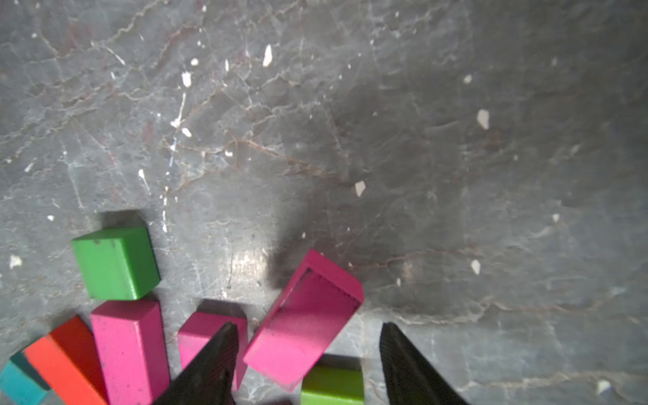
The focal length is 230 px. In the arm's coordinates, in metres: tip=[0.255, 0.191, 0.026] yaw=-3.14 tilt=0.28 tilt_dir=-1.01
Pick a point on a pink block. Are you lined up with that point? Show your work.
Pink block: at (304, 316)
Spot straight below the gripper: (313, 332)
Offset right in the picture ~ -0.003 m
Offset up in the picture ~ 0.010 m
Picture right, in the arm's axes = (cos(yaw), sin(yaw)) = (cos(-3.14), sin(-3.14)) = (-1.000, -0.002)
Picture up, in the arm's axes = (-sin(yaw), cos(yaw)) = (0.002, -1.000)
Move = offset right * picture right + offset up * picture up = -0.003 * (-1.000, -0.002) + 0.010 * (0.002, -1.000) = (0.003, -0.010) m
Target = tip + move = (0.255, 0.191) + (0.003, -0.010) = (0.258, 0.181) m
Distance to move = sqrt(0.003**2 + (-0.010)**2) = 0.010 m
Lined up (within 0.02 m)? 0.010 < 0.02, so yes
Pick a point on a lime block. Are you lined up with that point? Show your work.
Lime block: at (333, 383)
Spot straight below the gripper: (313, 332)
Offset right in the picture ~ 0.009 m
Offset up in the picture ~ -0.037 m
Picture right, in the arm's axes = (cos(yaw), sin(yaw)) = (cos(-3.14), sin(-3.14)) = (-1.000, -0.002)
Picture up, in the arm's axes = (-sin(yaw), cos(yaw)) = (0.002, -1.000)
Move = offset right * picture right + offset up * picture up = 0.009 * (-1.000, -0.002) + (-0.037) * (0.002, -1.000) = (-0.009, 0.037) m
Target = tip + move = (0.255, 0.191) + (-0.009, 0.037) = (0.246, 0.228) m
Distance to move = sqrt((-0.009)**2 + 0.037**2) = 0.038 m
Lined up (within 0.02 m)? 0.038 >= 0.02, so no
